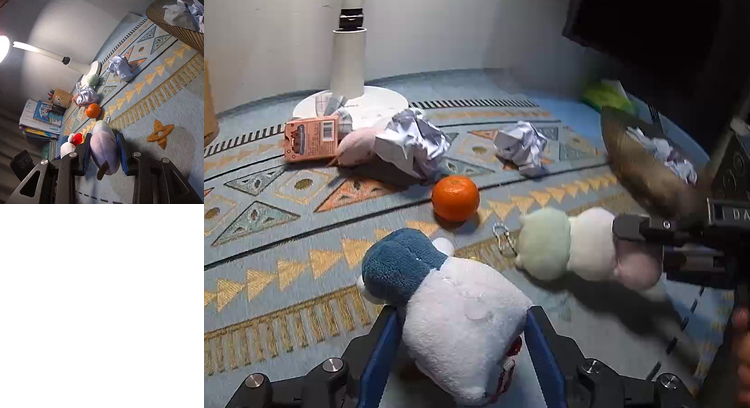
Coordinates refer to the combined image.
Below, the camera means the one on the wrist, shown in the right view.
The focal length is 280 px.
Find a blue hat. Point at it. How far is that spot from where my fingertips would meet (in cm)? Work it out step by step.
Where the fingertips would meet: pixel (459, 312), depth: about 13.1 cm
Blue hat: pixel (401, 267), depth: about 11.6 cm
Ahead = object depth - fingertip depth = 11.6 - 13.1 = -1.5 cm
Right of the fingertips: about -2.4 cm
Down from the fingertips: about -2.3 cm
Distance = sqrt(ahead^2 + right^2 + down^2) = sqrt((-1.5)^2 + (-2.4)^2 + (-2.3)^2) = 3.6 cm
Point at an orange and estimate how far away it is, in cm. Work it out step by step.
Position in the image: (455, 197)
Edge pixels: (451, 174), (460, 223)
Span in the image = sqrt((460 - 451)^2 + (223 - 174)^2) = 50 px
Physical span: about 4.1 cm
Distance from the camera = focal length * physical span / span in the image = 280 * 4.1 / 50 = 23.0 cm
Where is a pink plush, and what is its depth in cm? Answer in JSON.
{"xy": [357, 145], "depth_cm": 22.3}
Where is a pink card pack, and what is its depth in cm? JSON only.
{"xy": [311, 136], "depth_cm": 23.3}
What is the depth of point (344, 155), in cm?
23.2
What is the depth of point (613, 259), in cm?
17.6
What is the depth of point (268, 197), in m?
0.211
